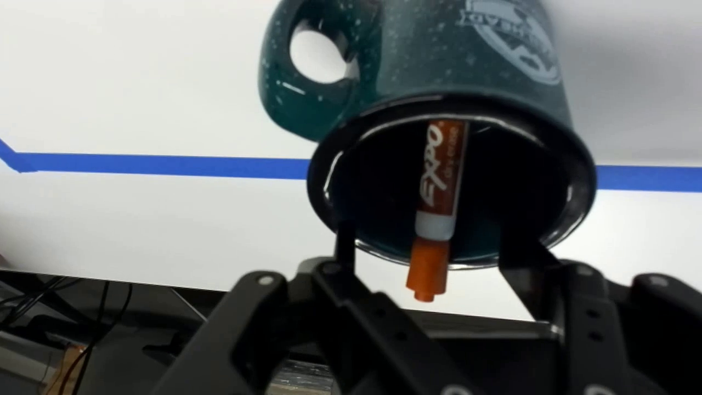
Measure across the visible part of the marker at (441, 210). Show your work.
Actual span ≈ 1.6 cm
Endpoints: (418, 207), (457, 213)
Span in the image = √((457 - 418)² + (213 - 207)²) = 39 px
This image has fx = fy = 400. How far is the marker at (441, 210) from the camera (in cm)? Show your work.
Distance = focal length · actual span / span in the image = 400 · 1.6 / 39 = 16.4 cm
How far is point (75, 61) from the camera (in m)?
0.250
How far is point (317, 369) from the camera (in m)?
3.786
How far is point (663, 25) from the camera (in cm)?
17.3
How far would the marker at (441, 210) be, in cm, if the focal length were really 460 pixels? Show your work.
Distance = focal length · actual span / span in the image = 460 · 1.6 / 39 = 18.9 cm
